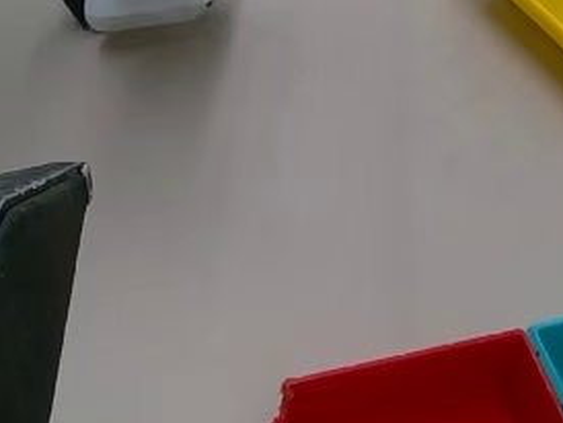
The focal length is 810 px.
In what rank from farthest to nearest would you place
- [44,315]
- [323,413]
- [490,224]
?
1. [490,224]
2. [323,413]
3. [44,315]

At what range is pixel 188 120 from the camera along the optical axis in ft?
1.033

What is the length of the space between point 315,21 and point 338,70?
3.3 cm

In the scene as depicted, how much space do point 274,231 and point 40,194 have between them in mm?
201

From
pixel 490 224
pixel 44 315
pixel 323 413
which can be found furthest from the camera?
pixel 490 224

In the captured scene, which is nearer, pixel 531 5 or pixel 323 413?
pixel 323 413

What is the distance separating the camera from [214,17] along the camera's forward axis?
353mm

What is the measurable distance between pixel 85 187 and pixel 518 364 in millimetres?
164

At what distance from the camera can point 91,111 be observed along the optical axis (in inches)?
12.43

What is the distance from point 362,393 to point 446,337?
1.87 inches

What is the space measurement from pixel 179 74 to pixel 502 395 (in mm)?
178

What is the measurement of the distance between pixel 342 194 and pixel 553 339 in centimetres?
9.2

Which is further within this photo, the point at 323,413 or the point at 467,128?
the point at 467,128

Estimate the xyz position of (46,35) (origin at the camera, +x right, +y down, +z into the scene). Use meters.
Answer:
(-0.101, -0.076, 0.343)

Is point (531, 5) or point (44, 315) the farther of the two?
point (531, 5)

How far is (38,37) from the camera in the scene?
34.2 centimetres

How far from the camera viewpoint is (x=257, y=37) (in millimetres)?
346

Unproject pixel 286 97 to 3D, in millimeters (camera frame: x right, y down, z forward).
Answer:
(2, -46, 324)

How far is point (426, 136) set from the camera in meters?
0.312

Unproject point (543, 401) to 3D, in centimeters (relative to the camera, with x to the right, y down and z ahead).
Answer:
(7.0, 5.1, 22.1)

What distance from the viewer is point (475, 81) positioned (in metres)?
0.332

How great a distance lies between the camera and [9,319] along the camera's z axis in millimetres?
73

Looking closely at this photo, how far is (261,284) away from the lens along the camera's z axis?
26.9cm
